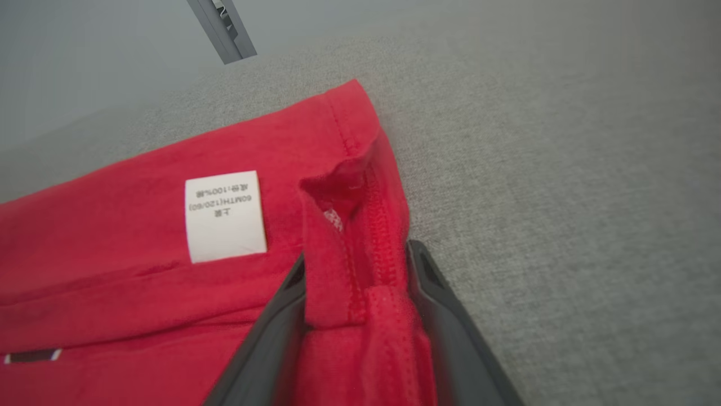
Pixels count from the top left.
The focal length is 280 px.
Is the measured width of the white label below 1.8 cm?
Answer:
no
In the image, does the red garment at column 146, row 314 appear up or down from the white label?
Answer:
down
left or right: which way must the red garment at column 146, row 314 shift to be centred horizontally in the frame?
Answer:
right
Identify the direction, left or right, in which the white label must move to be horizontally centred in the picture.
Answer:
right
